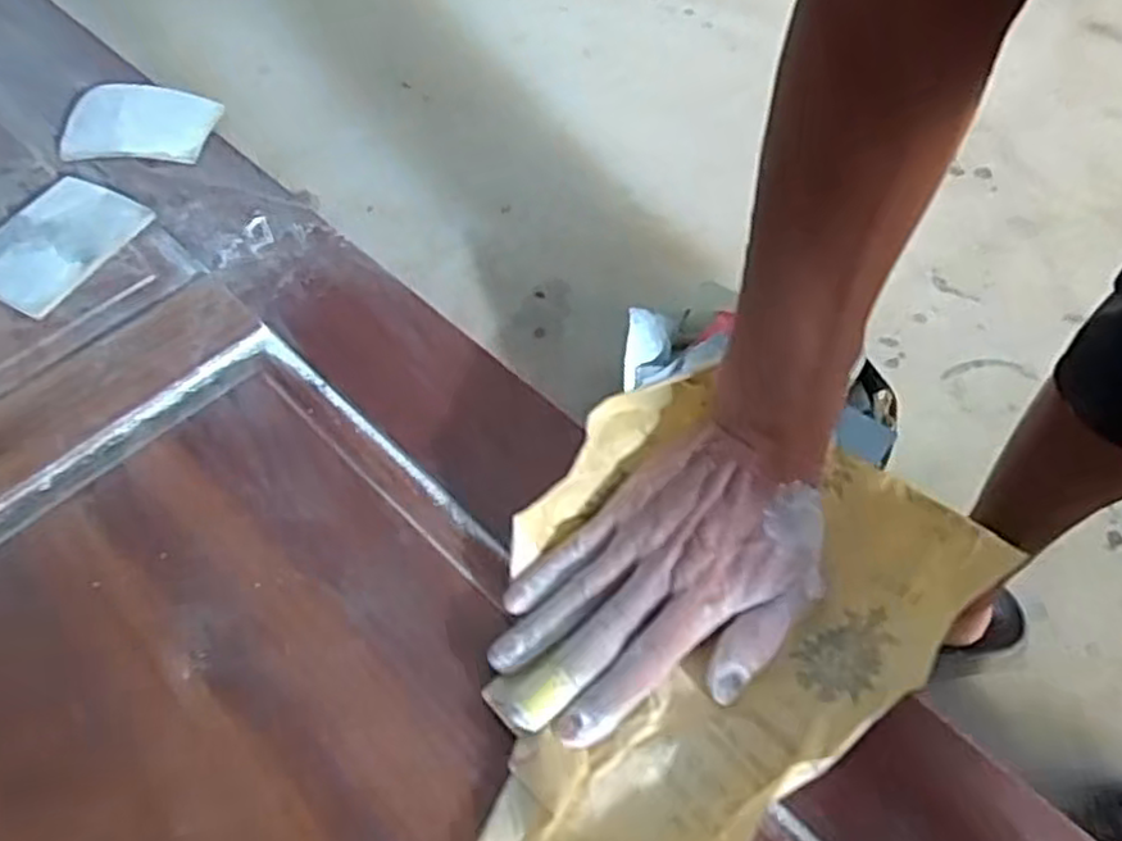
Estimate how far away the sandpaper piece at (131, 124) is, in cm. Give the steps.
Edges: (65, 122), (217, 125)
Real span: about 10.8 cm
Span in the image = sqrt((217 - 65)^2 + (125 - 122)^2) = 152 px
Focal length: about 860 px
Distance = focal length * real span / span in the image = 860 * 10.8 / 152 = 61.1 cm
